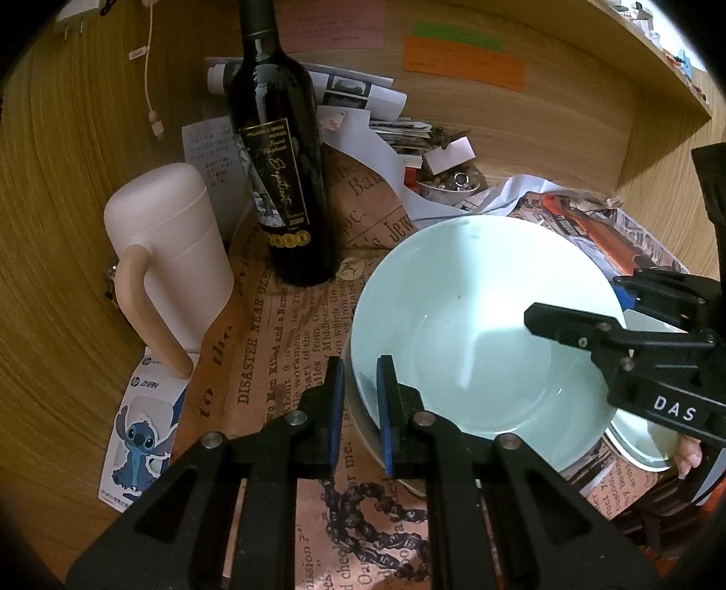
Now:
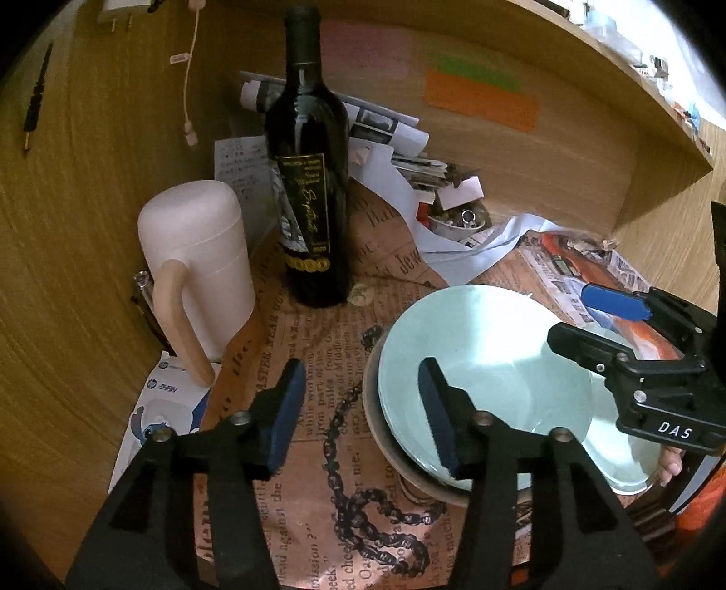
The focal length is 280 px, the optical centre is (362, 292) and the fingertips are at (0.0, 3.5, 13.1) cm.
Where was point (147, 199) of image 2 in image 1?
[114, 191]
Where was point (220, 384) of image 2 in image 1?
[199, 375]
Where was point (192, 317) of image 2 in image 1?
[161, 304]
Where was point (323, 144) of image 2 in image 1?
[288, 111]
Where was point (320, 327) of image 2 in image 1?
[308, 306]
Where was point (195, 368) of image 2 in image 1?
[168, 359]
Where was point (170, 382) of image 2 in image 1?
[153, 378]
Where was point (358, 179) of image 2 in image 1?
[334, 145]
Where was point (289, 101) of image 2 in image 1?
[248, 72]
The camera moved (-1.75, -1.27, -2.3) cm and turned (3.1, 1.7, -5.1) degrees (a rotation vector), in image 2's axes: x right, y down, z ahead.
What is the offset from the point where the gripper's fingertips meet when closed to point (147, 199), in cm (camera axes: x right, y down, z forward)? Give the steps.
Match in image 1: (114, 191)
Lens distortion: too large to triangulate
Depth ~ 15.8 cm
Right of the camera ~ -16.5 cm
Down from the camera ~ -7.1 cm
From the fingertips = (right, down, depth) - fingertips = (-16.5, -7.1, 15.8) - (0.0, 3.5, 13.1) = (-16.5, -10.6, 2.7) cm
Is that point where the fingertips would close? no
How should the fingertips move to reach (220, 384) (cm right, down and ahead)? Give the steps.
Match in image 1: (199, 375)
Lens distortion: too large to triangulate
Depth ~ 18.4 cm
Right of the camera ~ -10.8 cm
Down from the camera ~ 6.9 cm
From the fingertips = (right, down, depth) - fingertips = (-10.8, 6.9, 18.4) - (0.0, 3.5, 13.1) = (-10.8, 3.4, 5.3) cm
Is that point where the fingertips would close? no
